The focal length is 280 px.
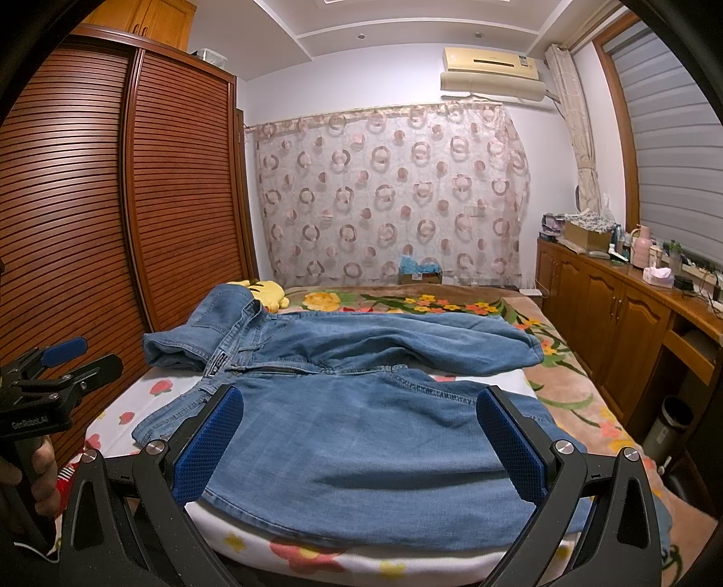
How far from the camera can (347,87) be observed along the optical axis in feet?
5.767

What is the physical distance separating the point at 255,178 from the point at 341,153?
826 mm

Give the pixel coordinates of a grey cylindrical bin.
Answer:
[667,428]

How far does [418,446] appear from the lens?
0.782 ft

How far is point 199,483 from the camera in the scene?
67 mm

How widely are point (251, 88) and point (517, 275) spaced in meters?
2.885

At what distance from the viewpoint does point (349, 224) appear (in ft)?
7.107

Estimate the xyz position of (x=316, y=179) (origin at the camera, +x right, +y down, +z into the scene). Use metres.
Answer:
(-0.349, -1.059, 2.094)

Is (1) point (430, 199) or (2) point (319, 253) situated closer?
(1) point (430, 199)

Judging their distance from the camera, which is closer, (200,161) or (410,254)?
(200,161)

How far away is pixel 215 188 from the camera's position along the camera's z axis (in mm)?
1179

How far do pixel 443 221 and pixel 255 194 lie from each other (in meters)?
1.625

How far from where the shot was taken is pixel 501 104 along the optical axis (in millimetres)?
1522

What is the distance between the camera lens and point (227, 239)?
1.325m

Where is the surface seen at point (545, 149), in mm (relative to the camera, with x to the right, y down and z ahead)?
(1443, -1241, 1559)

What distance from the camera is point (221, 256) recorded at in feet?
4.204

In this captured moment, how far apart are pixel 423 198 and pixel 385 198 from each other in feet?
0.953

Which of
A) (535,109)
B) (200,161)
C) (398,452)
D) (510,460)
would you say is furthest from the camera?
(535,109)
